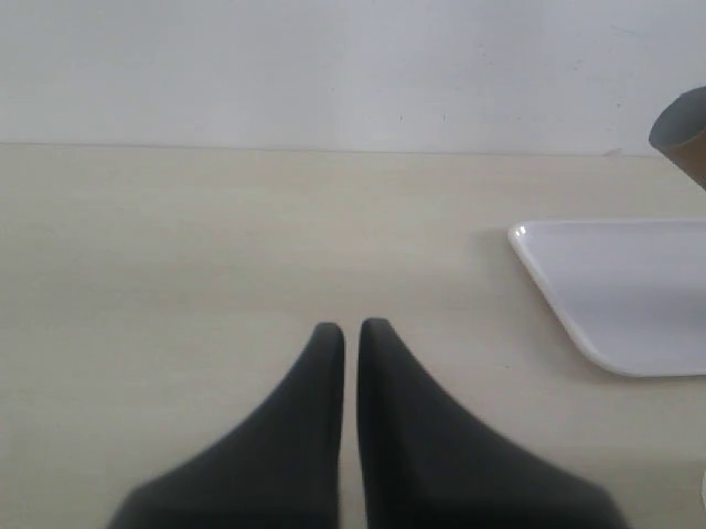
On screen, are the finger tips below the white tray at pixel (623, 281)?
yes
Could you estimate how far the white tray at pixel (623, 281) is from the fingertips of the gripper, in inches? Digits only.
15.8
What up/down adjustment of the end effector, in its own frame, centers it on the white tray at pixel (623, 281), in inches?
down: 4.7
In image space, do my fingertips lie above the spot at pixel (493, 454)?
yes
